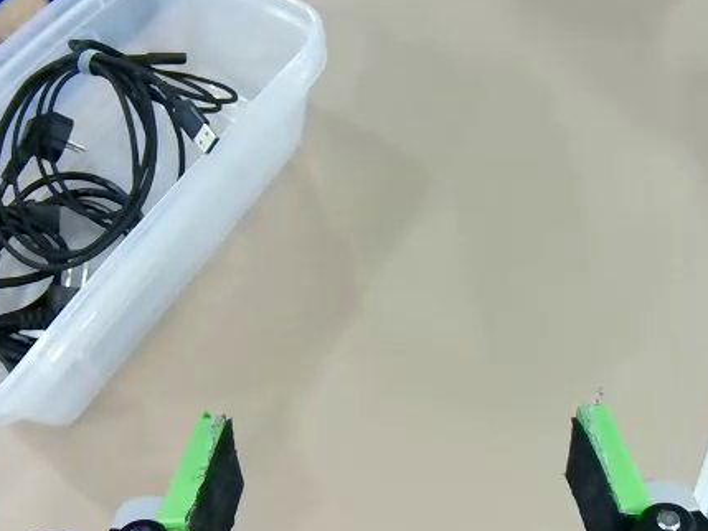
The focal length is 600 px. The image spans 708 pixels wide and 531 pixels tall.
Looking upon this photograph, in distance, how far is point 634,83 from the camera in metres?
0.52

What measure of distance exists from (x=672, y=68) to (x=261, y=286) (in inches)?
18.39

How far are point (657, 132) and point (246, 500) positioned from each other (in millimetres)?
463

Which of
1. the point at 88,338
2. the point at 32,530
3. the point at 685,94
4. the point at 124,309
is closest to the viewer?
the point at 88,338

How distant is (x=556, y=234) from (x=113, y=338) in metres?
0.32

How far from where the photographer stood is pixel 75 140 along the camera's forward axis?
44.9 cm

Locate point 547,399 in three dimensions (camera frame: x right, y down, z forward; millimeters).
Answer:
(129, 91, 383)

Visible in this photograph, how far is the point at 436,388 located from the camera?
385mm

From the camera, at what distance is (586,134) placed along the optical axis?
1.599ft

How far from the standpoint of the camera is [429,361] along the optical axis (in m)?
0.39

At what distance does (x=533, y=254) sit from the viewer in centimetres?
43.2

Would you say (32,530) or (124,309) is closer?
(124,309)

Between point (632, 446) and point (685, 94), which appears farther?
point (685, 94)

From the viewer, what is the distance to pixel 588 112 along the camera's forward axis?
499mm

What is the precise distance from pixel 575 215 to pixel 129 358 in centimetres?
34.9

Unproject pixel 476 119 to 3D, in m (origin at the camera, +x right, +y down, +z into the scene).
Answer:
(0.102, -0.124, 0.489)

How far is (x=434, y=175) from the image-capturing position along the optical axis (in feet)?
1.51
